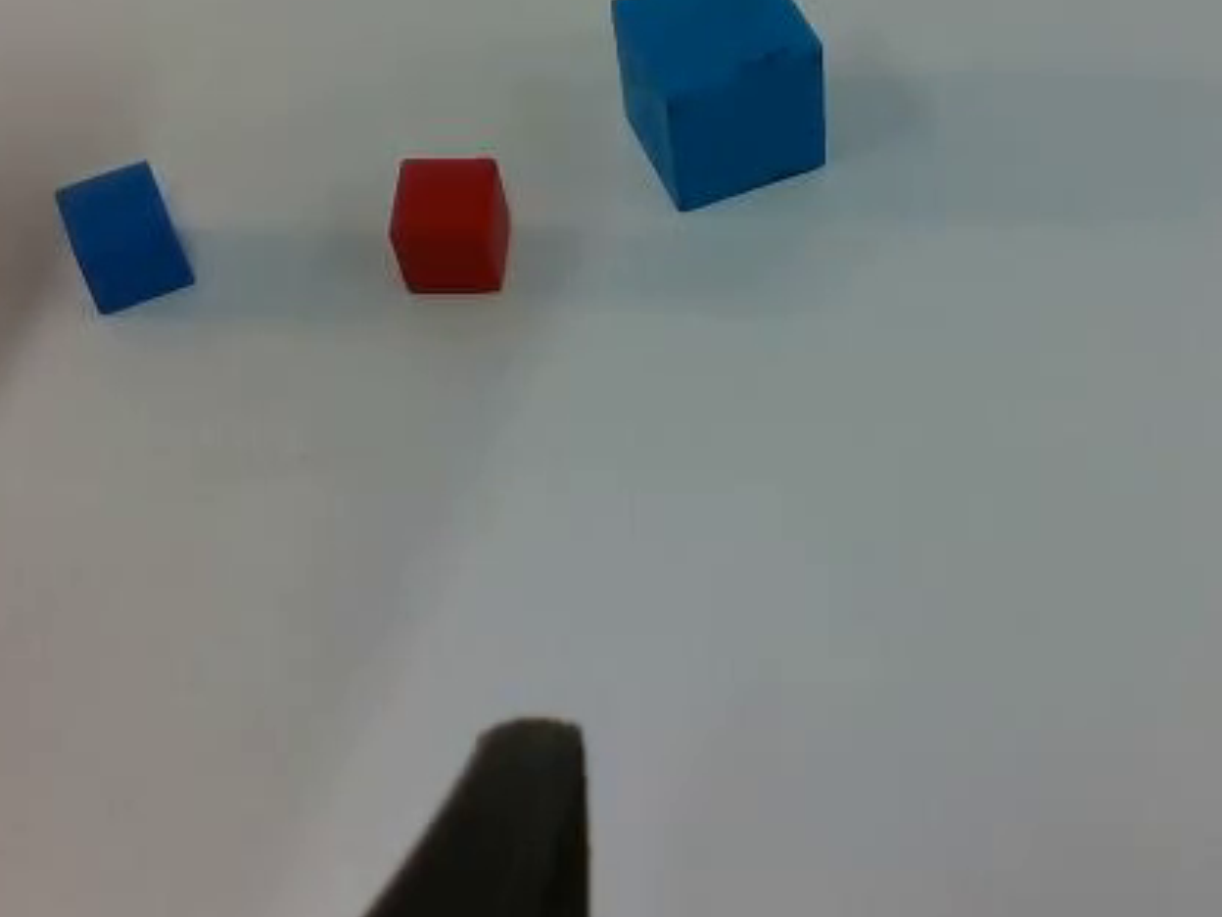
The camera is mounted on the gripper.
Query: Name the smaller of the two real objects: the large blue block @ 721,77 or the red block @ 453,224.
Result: The red block
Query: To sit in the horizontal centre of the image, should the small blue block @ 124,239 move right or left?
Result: Right
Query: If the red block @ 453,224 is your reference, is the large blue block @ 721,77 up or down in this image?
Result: Up
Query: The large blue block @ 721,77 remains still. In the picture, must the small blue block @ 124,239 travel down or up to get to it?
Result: Up
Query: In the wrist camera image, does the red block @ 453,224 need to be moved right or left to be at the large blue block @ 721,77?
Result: Right
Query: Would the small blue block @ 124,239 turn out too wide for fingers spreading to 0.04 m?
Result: No
